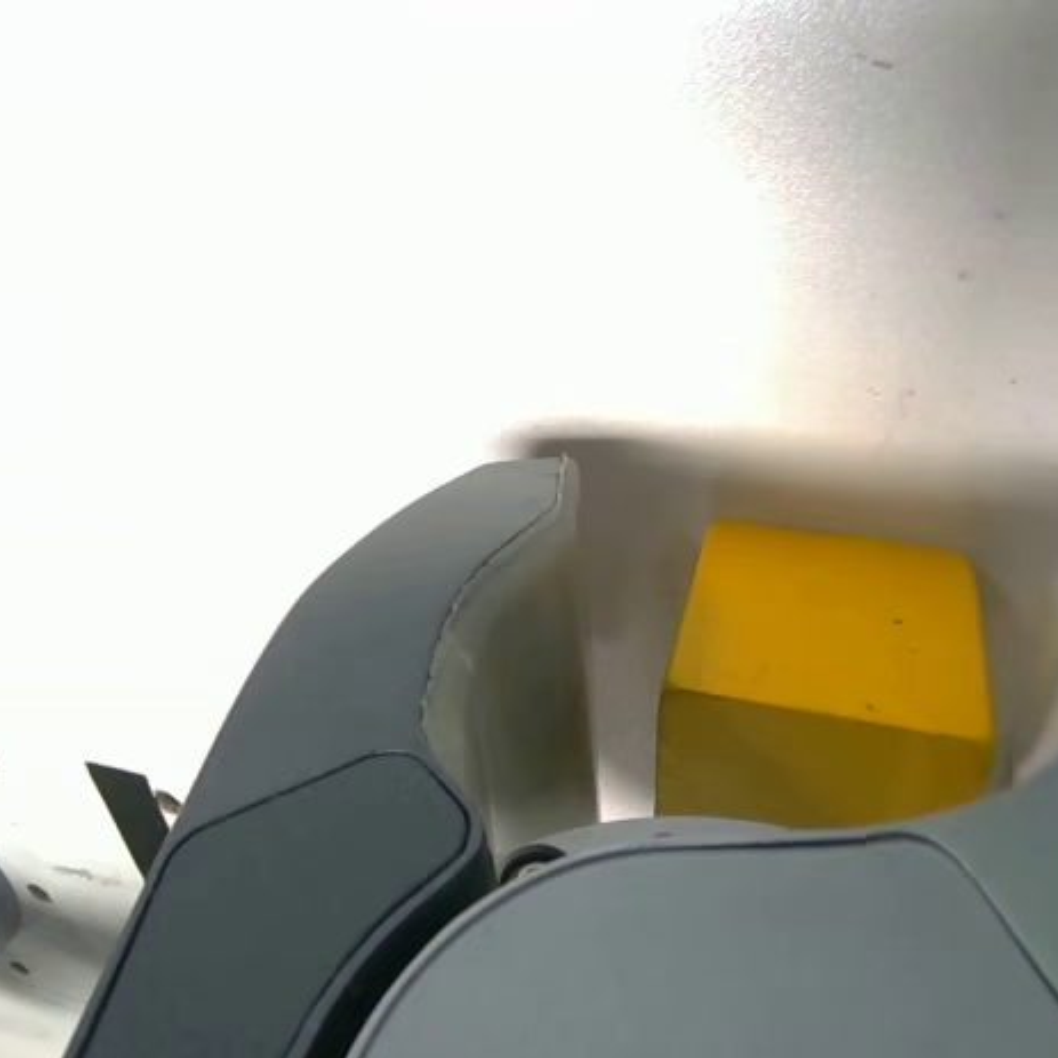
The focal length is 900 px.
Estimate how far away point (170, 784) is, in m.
0.234
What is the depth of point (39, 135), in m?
0.139
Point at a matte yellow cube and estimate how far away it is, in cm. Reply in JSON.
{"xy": [826, 702], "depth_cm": 10.8}
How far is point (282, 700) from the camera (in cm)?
8.2
